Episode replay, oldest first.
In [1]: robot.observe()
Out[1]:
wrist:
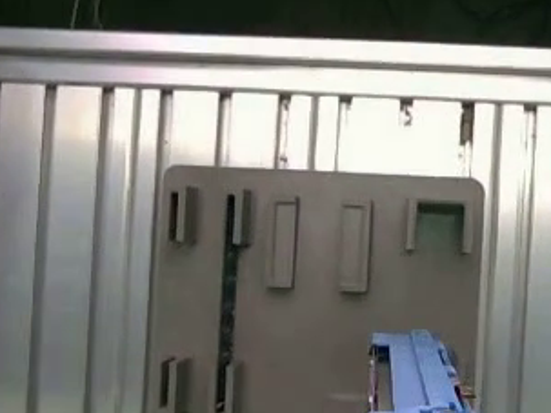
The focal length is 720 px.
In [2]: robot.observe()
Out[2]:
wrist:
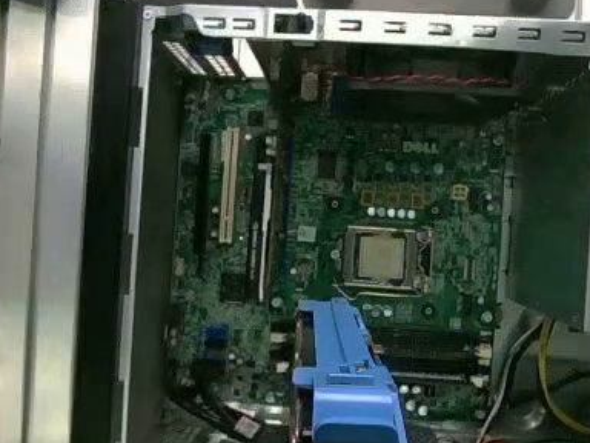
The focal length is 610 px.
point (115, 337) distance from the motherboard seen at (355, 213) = 21 centimeters
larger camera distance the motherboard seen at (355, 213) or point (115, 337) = The motherboard seen at (355, 213)
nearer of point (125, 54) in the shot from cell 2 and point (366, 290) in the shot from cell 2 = Point (125, 54) in the shot from cell 2
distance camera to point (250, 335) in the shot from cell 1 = 46 centimeters
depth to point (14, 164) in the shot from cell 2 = 50 centimeters
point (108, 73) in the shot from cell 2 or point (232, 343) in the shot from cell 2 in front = Point (108, 73) in the shot from cell 2
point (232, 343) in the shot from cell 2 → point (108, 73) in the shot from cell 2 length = 24 centimeters
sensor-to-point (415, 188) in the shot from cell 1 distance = 44 centimeters
